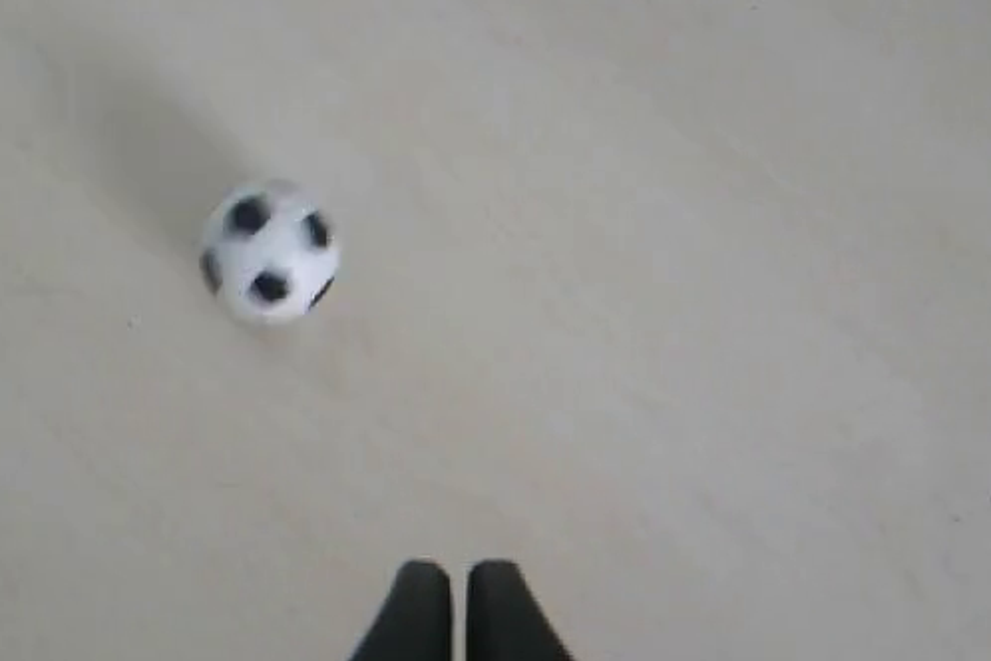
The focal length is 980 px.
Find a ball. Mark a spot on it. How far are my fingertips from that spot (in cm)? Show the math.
Where the fingertips would meet: pixel (470, 633), depth ≈ 12.0 cm
Ball: pixel (267, 253), depth ≈ 26.1 cm
Forward = object depth - fingertip depth = 26.1 - 12.0 = 14.1 cm
Right of the fingertips ≈ -5.5 cm
Down from the fingertips ≈ -6.3 cm
Straight-line distance = √(forward² + right² + down²) = √(14.1² + (-5.5)² + (-6.3)²) = 16.4 cm
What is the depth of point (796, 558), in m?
0.251
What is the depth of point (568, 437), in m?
0.259
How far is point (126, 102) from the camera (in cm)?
28.4
